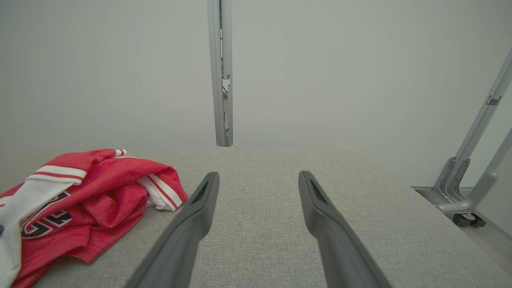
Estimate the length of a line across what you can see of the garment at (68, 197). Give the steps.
True span ≈ 11.3 cm
Edge pixels: (47, 162), (102, 252)
Apparent span = sqrt((102 - 47)^2 + (252 - 162)^2) = 105 px
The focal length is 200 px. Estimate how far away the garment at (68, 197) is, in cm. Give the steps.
Depth = focal length * true span / apparent span = 200 * 11.3 / 105 = 21.5 cm
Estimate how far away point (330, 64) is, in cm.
66.7
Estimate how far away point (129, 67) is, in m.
0.65
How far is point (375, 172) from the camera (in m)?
0.42
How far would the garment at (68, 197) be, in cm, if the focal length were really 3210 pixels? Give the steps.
Depth = focal length * true span / apparent span = 3210 * 11.3 / 105 = 345.5 cm
